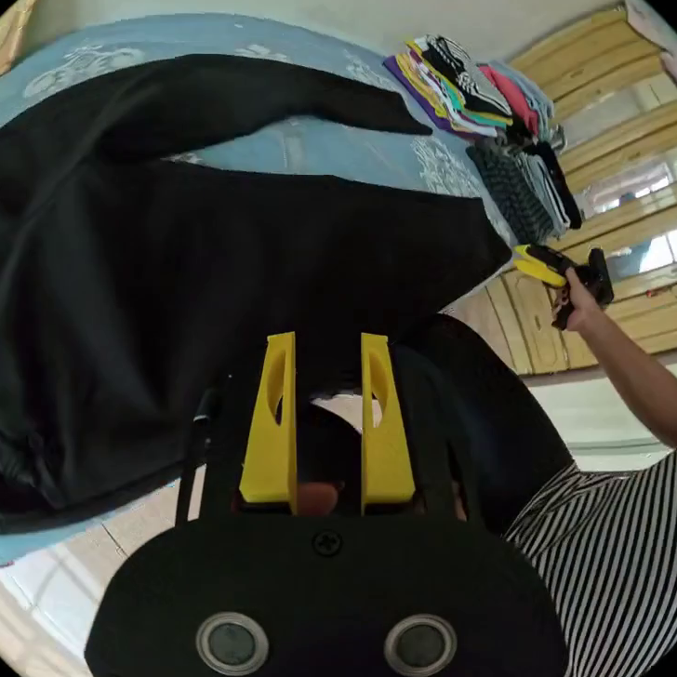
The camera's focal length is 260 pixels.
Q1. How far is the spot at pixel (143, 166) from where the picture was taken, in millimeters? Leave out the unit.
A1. 179

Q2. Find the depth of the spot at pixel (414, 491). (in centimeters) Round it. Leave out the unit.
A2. 6

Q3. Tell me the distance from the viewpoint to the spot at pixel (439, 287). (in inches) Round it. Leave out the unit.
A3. 14

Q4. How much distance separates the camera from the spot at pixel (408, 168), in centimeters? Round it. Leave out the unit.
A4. 42

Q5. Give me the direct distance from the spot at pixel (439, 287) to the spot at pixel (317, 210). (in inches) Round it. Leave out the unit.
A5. 8

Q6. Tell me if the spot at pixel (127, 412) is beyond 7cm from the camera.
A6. Yes

